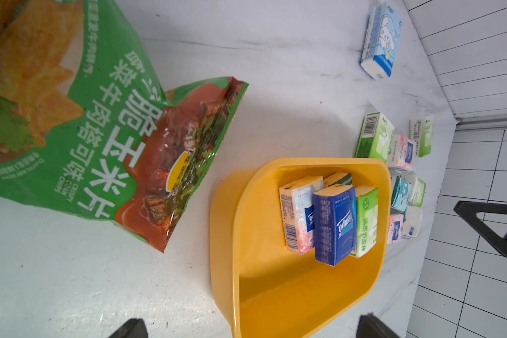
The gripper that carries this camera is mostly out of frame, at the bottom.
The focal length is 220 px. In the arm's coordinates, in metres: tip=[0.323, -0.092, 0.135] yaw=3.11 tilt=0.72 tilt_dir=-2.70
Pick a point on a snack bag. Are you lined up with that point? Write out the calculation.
Snack bag: pixel (71, 119)
Spot straight below the gripper: (165, 251)
Gap right in the image ~ -0.050 m
Gap up in the image ~ 0.083 m
Image right, in the arm's axes = (cos(yaw), sin(yaw)) = (cos(3.11), sin(3.11)) = (-1.000, 0.032)
Image up, in the arm's axes = (-sin(yaw), cos(yaw)) = (-0.032, -1.000)
Move = gap right * image right + gap up * image up = -0.050 * (-1.000, 0.032) + 0.083 * (-0.032, -1.000) = (0.047, -0.085) m
New position = tip + move = (0.323, -0.092) + (0.047, -0.085) = (0.370, -0.177) m
Distance to move = sqrt(0.047**2 + (-0.085)**2) = 0.097 m
Lined up (within 0.02 m)? 0.097 >= 0.02, so no
